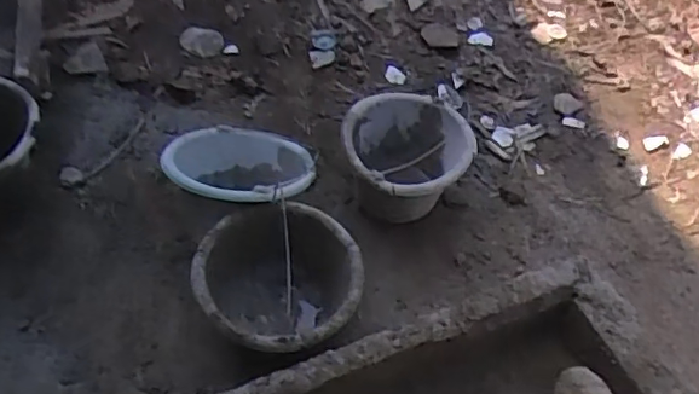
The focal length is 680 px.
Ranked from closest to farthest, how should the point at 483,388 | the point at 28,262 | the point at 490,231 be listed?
the point at 483,388
the point at 28,262
the point at 490,231

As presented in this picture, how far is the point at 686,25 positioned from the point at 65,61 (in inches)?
59.33

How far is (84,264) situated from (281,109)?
0.53 metres

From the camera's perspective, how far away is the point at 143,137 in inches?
56.67

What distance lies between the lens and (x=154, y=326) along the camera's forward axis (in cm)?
117.4

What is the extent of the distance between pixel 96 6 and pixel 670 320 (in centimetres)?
144.8

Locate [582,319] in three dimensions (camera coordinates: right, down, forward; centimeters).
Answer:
(36.8, 19.4, 108.1)

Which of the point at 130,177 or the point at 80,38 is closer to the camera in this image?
the point at 130,177

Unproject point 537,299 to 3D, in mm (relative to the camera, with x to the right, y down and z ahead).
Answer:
(294, 160, 1068)

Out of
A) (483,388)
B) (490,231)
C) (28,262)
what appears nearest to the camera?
(483,388)

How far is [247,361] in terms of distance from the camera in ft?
3.76

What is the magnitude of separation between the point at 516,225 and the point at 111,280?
76.5 cm

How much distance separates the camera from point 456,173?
122.5 centimetres

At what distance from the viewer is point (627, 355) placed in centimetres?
104.5

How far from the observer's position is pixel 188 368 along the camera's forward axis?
1.13 meters

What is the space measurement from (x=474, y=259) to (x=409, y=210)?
0.15 metres

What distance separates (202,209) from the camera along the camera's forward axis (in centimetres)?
132.8

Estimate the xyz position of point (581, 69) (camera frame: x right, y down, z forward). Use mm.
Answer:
(546, -301, 1612)

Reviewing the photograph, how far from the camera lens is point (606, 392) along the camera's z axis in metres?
0.72

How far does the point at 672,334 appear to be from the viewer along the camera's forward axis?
46.82 inches

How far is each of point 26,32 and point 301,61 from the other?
58.5 centimetres

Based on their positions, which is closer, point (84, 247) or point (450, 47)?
point (84, 247)

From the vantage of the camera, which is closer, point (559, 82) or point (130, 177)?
point (130, 177)
